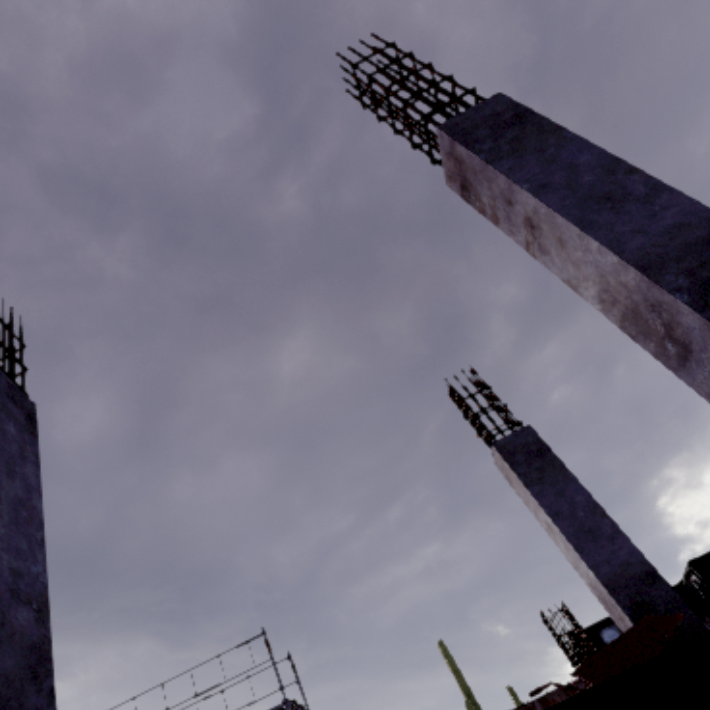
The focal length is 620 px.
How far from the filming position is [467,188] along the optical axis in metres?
5.62

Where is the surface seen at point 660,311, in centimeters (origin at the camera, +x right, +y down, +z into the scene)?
(174, -23, 397)

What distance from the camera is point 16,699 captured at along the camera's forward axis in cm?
324

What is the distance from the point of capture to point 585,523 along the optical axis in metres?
8.14

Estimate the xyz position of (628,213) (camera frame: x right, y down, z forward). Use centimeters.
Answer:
(168, -88, 430)

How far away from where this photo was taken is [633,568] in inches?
302

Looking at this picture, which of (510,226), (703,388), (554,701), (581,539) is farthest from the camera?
(554,701)

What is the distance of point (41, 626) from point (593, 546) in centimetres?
646

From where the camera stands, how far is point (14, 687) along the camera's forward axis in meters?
3.27

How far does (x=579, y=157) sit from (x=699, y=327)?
5.52ft

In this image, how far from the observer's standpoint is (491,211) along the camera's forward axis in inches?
213

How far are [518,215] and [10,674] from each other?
15.4 feet

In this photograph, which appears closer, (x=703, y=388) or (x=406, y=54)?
(x=703, y=388)

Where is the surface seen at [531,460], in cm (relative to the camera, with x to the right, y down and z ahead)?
(235, 148, 889)

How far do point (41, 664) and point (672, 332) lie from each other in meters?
4.40

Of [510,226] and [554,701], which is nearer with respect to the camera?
[510,226]

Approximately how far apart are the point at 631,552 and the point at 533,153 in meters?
5.15

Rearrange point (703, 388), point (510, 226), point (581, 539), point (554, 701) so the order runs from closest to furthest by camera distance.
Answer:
1. point (703, 388)
2. point (510, 226)
3. point (581, 539)
4. point (554, 701)

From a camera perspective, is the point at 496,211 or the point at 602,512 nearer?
the point at 496,211

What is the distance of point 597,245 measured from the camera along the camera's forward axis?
424cm

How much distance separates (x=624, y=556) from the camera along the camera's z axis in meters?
7.78

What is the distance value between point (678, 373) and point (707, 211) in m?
0.98

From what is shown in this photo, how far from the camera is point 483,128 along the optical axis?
5.38 m
